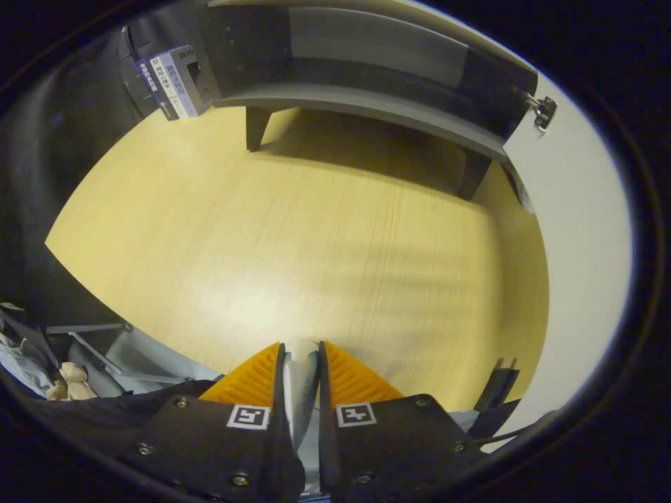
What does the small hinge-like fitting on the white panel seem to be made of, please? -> It seems to be made of shiny metal.
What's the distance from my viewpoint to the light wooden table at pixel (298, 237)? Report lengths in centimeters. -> 24.7 cm
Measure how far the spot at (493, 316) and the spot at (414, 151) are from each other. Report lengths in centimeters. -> 28.9 cm
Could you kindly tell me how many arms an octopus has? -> An octopus has eight arms.
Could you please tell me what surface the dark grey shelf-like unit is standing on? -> A light wooden table
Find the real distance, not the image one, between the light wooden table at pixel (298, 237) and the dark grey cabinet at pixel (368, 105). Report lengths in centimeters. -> 18.1 cm
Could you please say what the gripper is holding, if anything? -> A smooth, whitish, rounded object
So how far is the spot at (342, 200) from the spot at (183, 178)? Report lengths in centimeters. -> 24.2 cm
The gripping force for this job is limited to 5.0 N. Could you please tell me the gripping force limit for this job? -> 5.0 N
